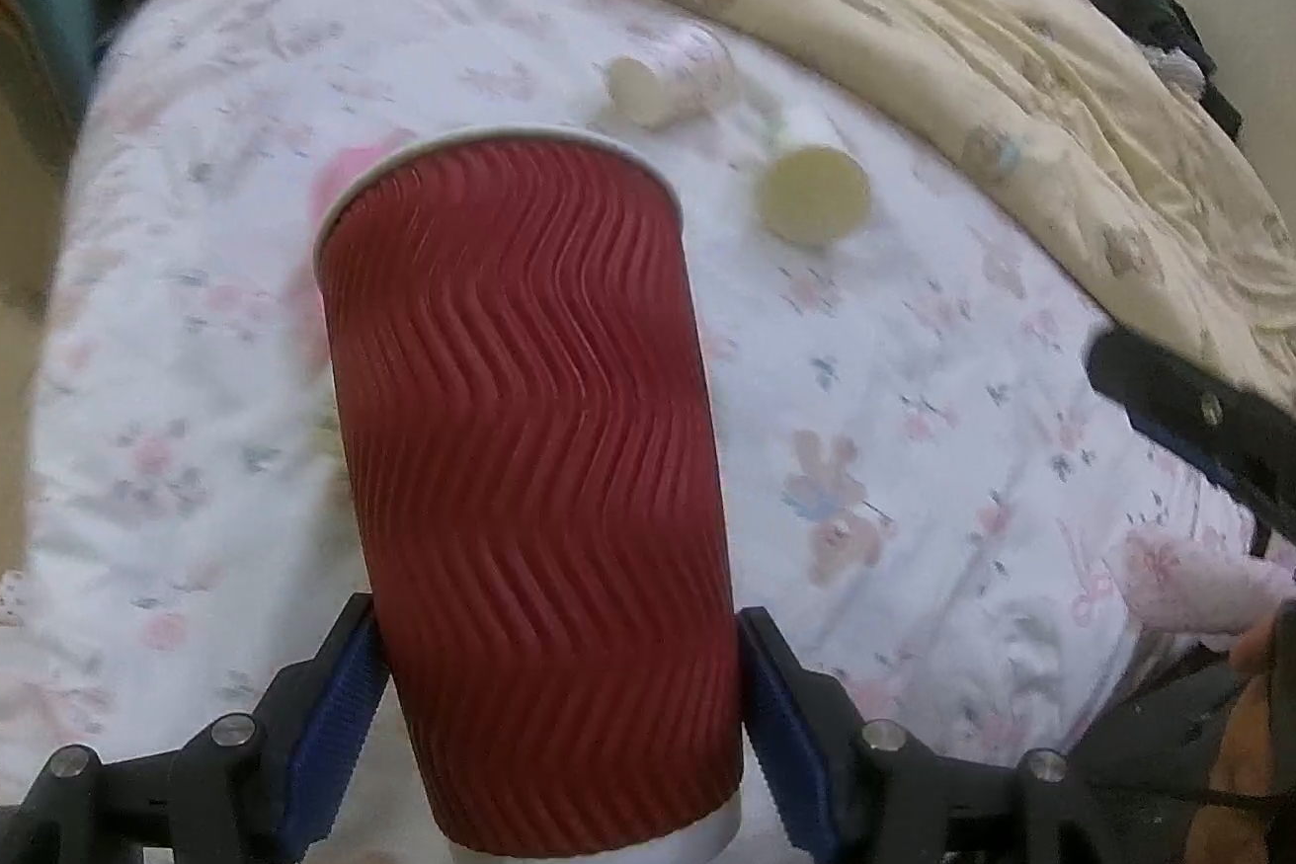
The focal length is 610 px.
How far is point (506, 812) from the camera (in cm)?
8.4
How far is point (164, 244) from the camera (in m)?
0.28
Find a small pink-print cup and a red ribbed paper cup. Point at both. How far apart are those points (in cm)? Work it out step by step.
Small pink-print cup: at (683, 75), depth ≈ 33.8 cm
Red ribbed paper cup: at (507, 297), depth ≈ 9.1 cm
Offset in the image plane ≈ 24.4 cm
Depth offset = 33.8 - 9.1 = 24.7 cm
Straight-line distance = sqrt(offset in the image plane^2 + depth offset^2) = sqrt(24.4^2 + 24.7^2) = 34.7 cm
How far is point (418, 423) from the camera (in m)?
0.09
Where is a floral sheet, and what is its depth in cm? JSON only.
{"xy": [930, 480], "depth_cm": 27.5}
